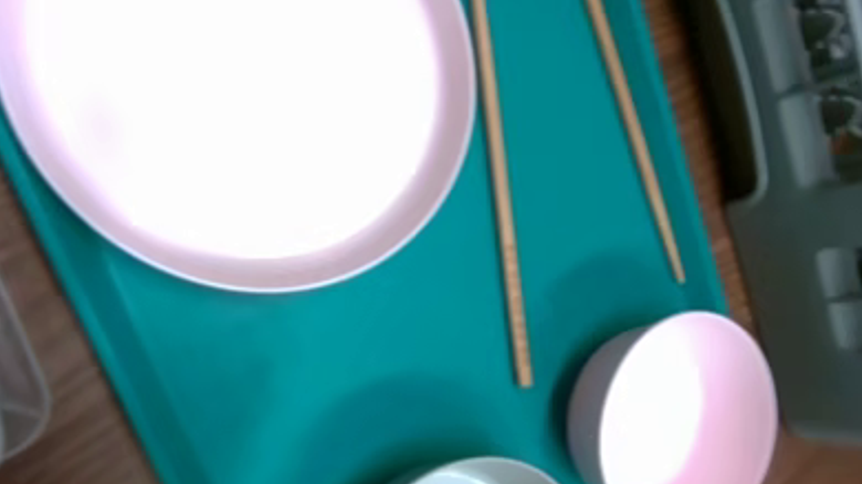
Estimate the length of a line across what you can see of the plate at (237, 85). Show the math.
Actual size: about 18.3 cm
Opposite edges: (9, 117), (474, 117)
Apparent size = 474 - 9 = 465 px
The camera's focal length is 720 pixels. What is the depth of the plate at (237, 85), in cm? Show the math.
Depth = focal length * actual size / apparent size = 720 * 18.3 / 465 = 28.3 cm
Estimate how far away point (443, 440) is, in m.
0.354
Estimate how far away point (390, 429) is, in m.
0.341
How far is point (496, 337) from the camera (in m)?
0.365
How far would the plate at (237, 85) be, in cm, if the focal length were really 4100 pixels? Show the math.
Depth = focal length * actual size / apparent size = 4100 * 18.3 / 465 = 161.4 cm
